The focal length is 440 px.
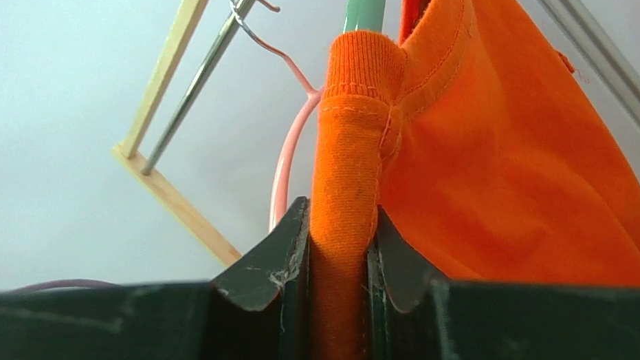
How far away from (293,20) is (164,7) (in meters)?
0.182

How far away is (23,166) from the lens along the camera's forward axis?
0.705 metres

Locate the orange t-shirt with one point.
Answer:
(520,151)

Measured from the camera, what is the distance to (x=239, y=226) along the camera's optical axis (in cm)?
69.3

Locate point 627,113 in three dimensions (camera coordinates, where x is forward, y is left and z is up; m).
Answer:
(0.591, -0.432, 0.092)

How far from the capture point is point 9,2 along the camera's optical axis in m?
0.634

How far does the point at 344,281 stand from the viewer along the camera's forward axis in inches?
4.12

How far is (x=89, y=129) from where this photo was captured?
679mm

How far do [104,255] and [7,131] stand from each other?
23.7 cm

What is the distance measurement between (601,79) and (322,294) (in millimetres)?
639

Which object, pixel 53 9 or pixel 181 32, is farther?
pixel 53 9

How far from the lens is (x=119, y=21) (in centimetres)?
63.0

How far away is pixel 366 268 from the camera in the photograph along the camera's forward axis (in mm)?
101

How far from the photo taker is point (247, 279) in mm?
84

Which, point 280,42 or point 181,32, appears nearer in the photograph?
point 181,32

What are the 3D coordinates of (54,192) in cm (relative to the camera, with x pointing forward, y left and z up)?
(71.2, 41.3, -1.9)

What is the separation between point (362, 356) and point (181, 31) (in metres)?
0.351

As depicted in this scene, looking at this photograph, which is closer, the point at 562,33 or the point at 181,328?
the point at 181,328
